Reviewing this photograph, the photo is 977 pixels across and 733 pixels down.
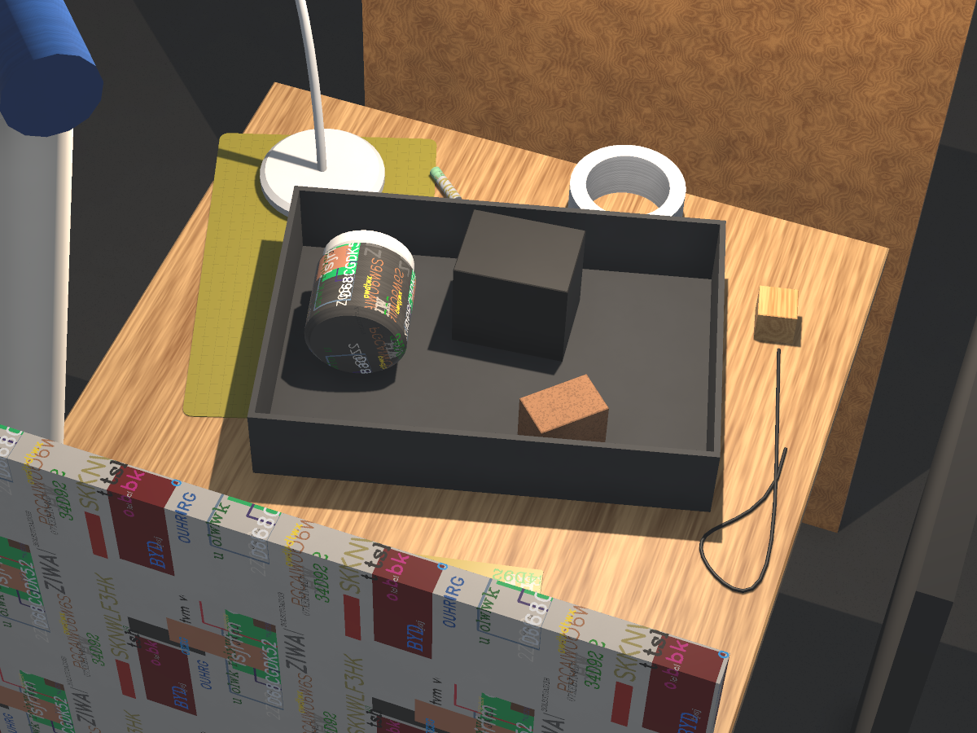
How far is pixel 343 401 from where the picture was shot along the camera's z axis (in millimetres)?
1827

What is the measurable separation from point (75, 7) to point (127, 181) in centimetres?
38.8

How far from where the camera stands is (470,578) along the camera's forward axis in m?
1.154

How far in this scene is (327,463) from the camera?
176.1cm

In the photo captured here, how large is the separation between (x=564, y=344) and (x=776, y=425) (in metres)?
0.194

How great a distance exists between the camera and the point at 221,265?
192.7 cm

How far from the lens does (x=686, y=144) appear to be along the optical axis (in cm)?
230.4

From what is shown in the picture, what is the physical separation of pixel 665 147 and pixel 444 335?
1.772 feet

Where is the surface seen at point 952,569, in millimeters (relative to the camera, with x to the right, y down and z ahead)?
(244, 107, 1128)

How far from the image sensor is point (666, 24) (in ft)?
7.181

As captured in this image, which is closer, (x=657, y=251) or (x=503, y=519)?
(x=503, y=519)

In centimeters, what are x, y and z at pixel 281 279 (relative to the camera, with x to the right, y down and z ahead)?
(-17.6, -7.3, 181.7)

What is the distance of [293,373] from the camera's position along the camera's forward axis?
1.845 meters

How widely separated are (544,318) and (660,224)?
0.144m

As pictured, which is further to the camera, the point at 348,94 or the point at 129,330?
the point at 348,94

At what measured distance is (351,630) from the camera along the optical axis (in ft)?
3.958
